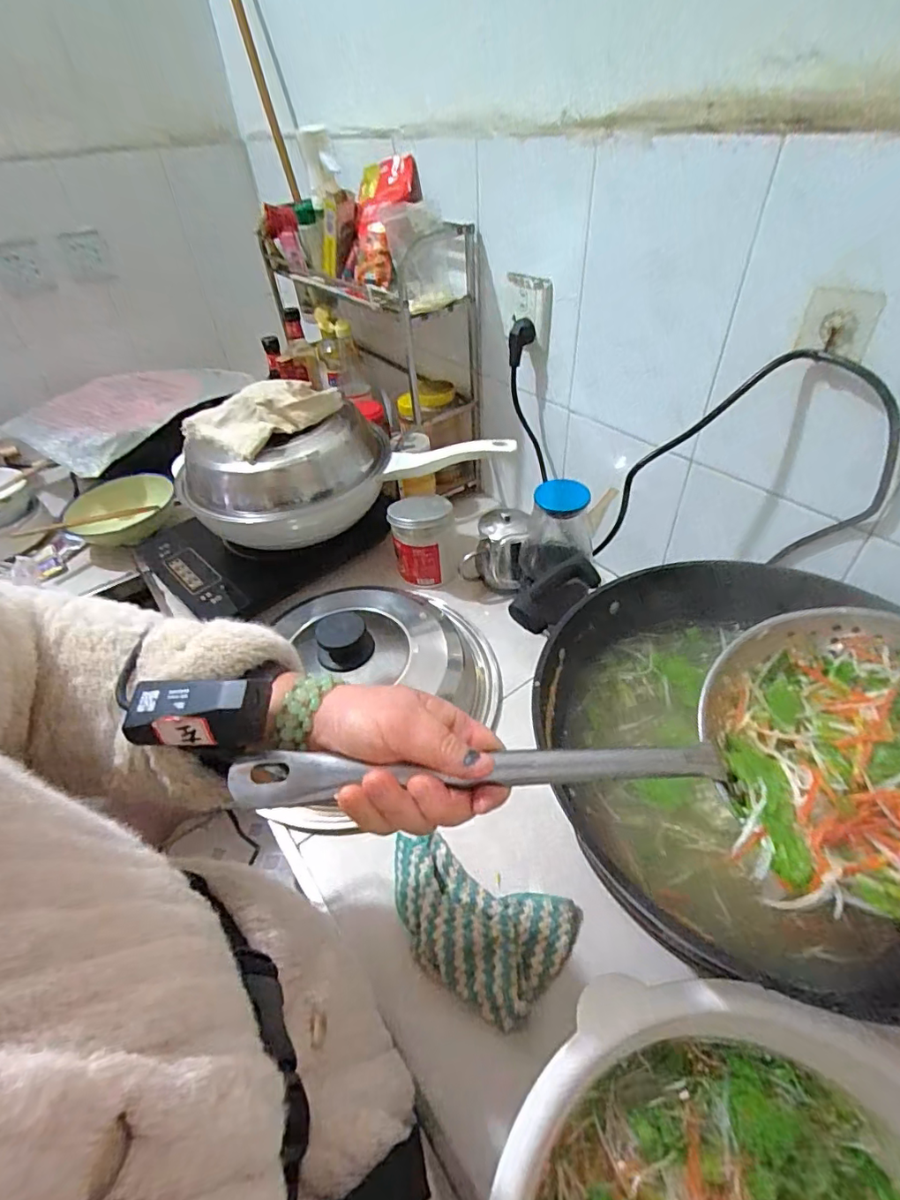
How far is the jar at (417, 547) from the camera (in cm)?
81.4
